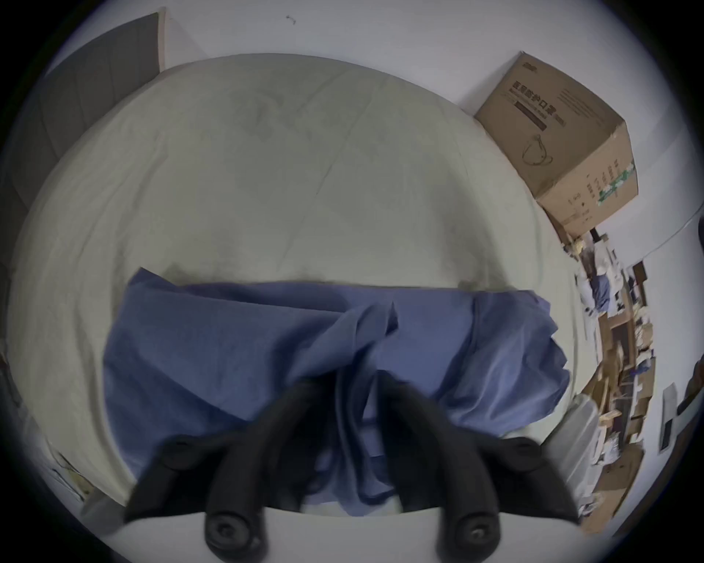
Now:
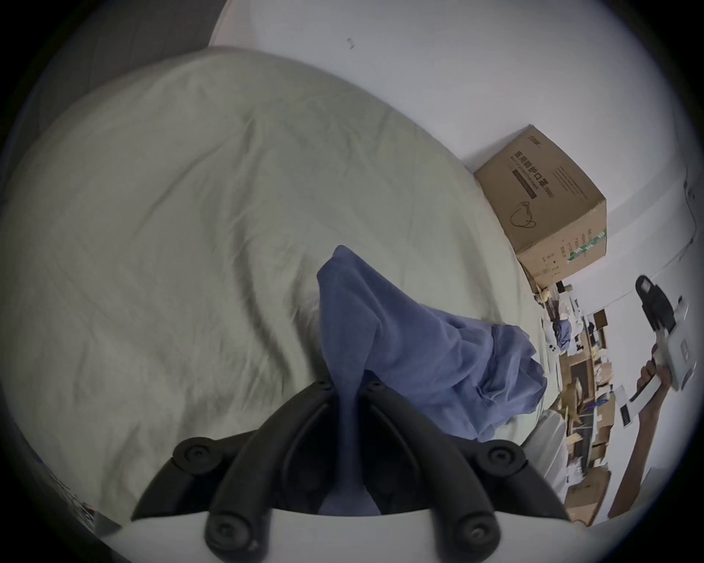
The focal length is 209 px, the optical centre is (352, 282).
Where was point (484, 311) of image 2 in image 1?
[472, 274]
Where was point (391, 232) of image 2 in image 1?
[284, 193]
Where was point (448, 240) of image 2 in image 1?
[400, 184]
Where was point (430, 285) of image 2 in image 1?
[342, 249]
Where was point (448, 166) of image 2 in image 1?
[431, 108]
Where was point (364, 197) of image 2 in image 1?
[255, 164]
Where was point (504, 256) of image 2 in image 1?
[515, 199]
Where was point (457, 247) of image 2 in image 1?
[418, 191]
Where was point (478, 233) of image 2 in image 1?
[469, 172]
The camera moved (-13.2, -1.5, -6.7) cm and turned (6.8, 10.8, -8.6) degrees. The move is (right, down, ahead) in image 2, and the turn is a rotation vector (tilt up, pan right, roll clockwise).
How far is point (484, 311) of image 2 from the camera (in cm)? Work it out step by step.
Same point in image 1: (472, 274)
Lens distortion: too large to triangulate
Estimated depth: about 30.1 cm
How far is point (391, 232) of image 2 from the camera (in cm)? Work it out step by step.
Same point in image 1: (284, 193)
Lens distortion: too large to triangulate
Estimated depth: about 24.0 cm
